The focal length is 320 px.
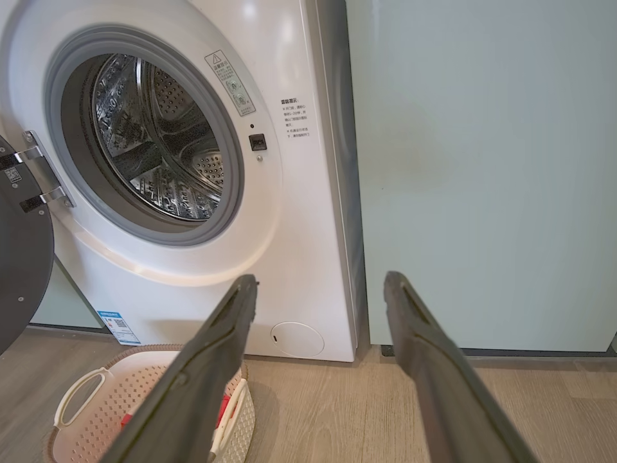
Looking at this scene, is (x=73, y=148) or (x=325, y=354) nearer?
(x=73, y=148)

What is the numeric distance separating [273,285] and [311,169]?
0.239m

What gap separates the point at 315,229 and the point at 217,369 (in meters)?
0.414

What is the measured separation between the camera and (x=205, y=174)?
0.868 meters

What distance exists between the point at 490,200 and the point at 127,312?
0.757 meters

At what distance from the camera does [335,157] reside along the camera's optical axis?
1.410 feet

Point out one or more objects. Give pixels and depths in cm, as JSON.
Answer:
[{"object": "cabinet", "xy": [517, 174], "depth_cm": 39.1}]

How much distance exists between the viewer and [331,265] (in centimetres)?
52.2

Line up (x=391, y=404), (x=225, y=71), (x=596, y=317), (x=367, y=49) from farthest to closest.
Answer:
(x=391, y=404)
(x=596, y=317)
(x=225, y=71)
(x=367, y=49)

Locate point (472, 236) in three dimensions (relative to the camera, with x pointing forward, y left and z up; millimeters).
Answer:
(450, -238, -9)

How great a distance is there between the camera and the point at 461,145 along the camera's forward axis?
38.7 cm

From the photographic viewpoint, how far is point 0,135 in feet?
1.635

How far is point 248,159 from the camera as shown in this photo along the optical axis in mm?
470

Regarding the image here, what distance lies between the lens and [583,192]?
1.268 feet

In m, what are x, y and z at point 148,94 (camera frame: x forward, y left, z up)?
(0.761, 0.388, 0.331)

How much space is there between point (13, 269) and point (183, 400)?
0.638 meters

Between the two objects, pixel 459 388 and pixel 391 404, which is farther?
pixel 391 404

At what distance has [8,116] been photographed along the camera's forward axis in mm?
508
